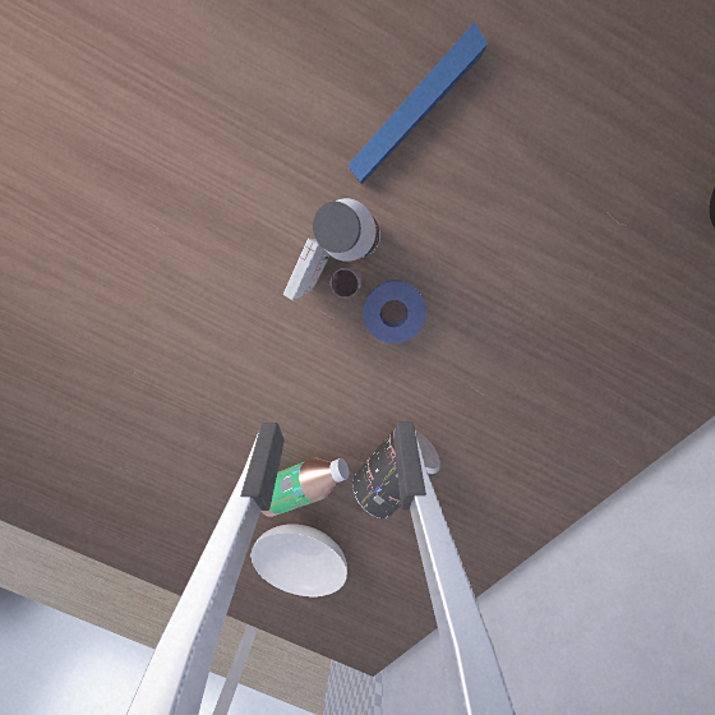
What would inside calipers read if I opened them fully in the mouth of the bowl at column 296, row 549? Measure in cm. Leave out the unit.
17.0

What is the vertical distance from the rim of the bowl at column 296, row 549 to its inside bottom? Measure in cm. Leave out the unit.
4.2

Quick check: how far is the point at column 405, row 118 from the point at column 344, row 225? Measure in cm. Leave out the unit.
15.9

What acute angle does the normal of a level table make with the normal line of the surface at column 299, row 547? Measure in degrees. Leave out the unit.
1

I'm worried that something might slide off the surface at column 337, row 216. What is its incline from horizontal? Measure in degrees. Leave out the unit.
0

